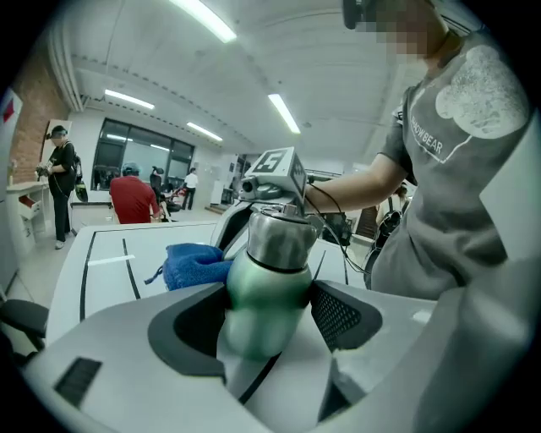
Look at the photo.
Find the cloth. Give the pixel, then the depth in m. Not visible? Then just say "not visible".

(194,263), 0.098 metres

